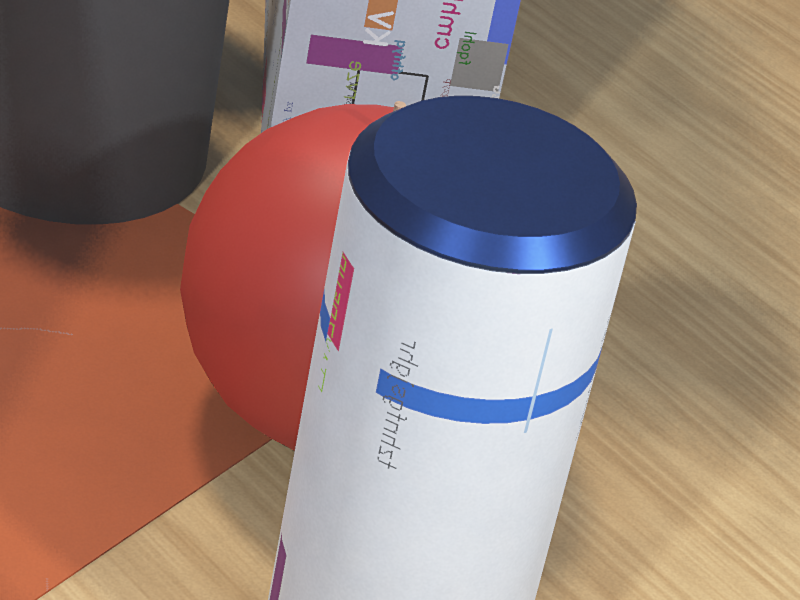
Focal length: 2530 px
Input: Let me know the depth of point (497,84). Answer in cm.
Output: About 64.9 cm.
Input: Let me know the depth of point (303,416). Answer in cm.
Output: About 48.6 cm.
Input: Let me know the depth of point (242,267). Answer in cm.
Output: About 54.9 cm.
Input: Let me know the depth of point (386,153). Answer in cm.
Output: About 45.2 cm.
